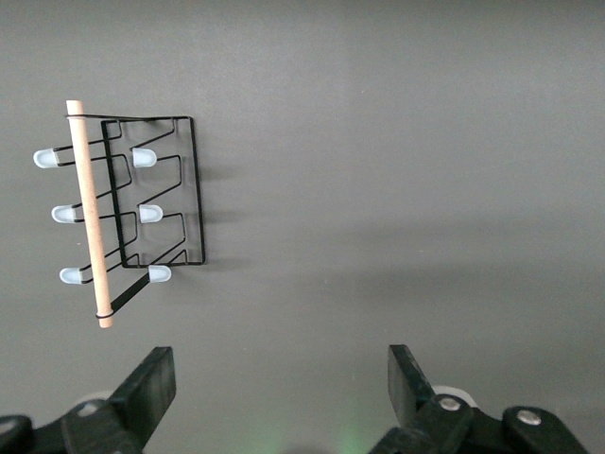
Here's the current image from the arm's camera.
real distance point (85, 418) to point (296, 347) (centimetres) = 54.0
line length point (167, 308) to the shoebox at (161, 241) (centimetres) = No shoebox in this image.
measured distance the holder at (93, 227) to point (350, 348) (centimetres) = 42.9
